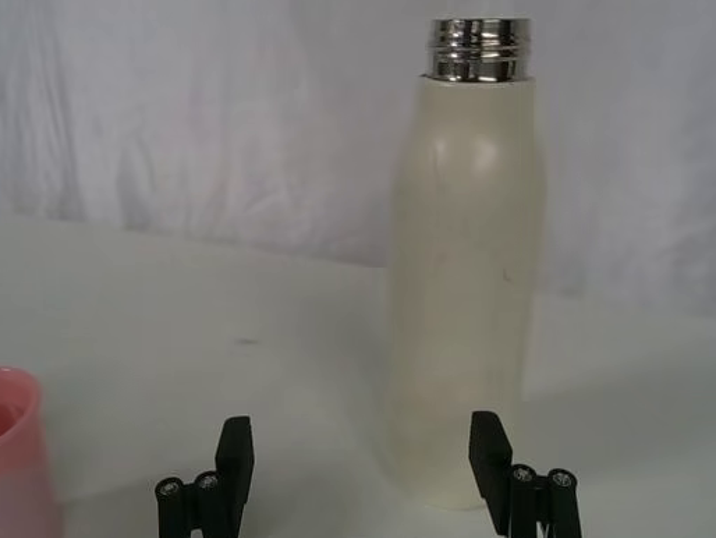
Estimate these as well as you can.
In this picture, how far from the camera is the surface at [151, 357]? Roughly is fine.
0.41 m.

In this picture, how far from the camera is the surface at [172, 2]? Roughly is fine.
0.58 m.

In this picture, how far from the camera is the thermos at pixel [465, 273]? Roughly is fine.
0.22 m.

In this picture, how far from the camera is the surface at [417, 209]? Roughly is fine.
0.21 m.

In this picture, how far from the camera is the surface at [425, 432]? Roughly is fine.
0.25 m.

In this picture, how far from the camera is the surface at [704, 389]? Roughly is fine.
0.37 m.

